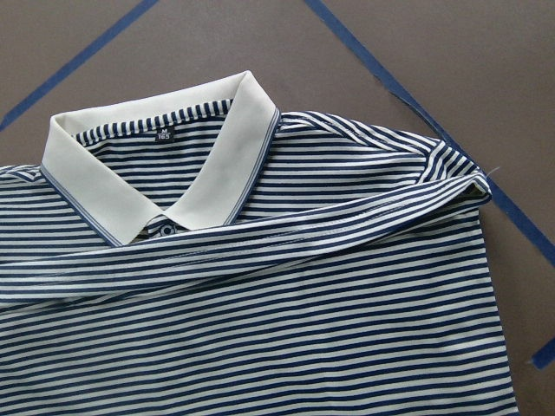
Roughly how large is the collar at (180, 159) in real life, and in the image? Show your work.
True size: about 17.0 cm
Endpoints: (57, 188), (271, 139)
Size in the image = sqrt((271 - 57)^2 + (188 - 139)^2) = 220 px
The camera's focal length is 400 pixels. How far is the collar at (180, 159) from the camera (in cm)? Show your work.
Distance = focal length * true size / size in the image = 400 * 17.0 / 220 = 30.9 cm
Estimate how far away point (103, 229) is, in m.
0.302
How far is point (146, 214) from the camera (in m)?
0.303
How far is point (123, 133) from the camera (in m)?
0.314
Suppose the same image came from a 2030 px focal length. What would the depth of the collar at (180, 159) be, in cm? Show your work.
Distance = focal length * true size / size in the image = 2030 * 17.0 / 220 = 156.9 cm
